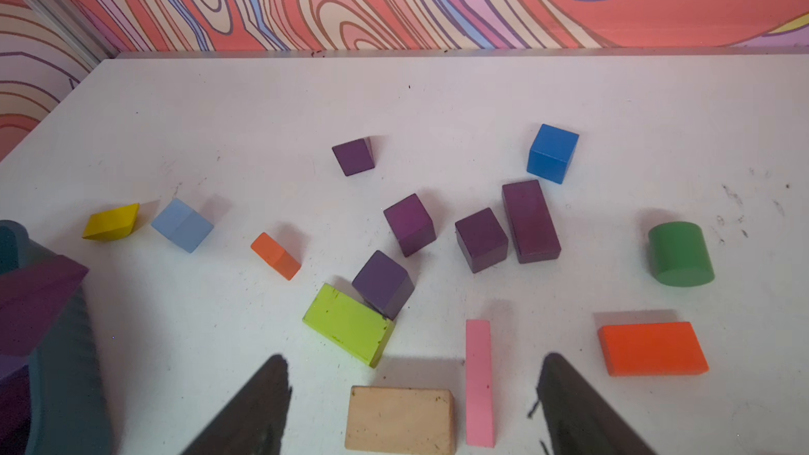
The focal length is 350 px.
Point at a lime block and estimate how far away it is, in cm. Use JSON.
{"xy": [347, 324], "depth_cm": 24.7}
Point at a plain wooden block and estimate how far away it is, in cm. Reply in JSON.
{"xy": [400, 419], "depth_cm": 19.7}
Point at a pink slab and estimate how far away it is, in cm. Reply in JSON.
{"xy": [479, 382], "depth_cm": 20.2}
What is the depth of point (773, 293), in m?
0.224
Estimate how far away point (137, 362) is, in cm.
27.2
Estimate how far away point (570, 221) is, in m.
0.276
